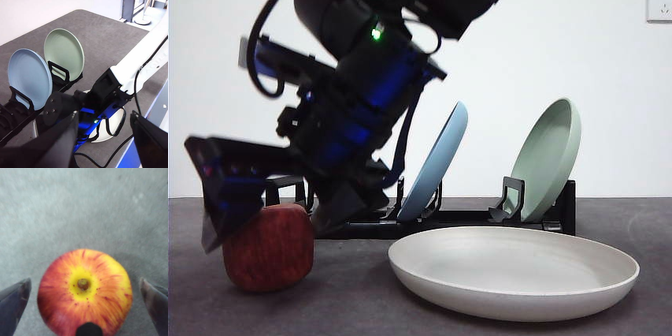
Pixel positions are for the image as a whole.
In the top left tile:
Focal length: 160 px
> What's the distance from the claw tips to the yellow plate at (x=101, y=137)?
around 0.380 m
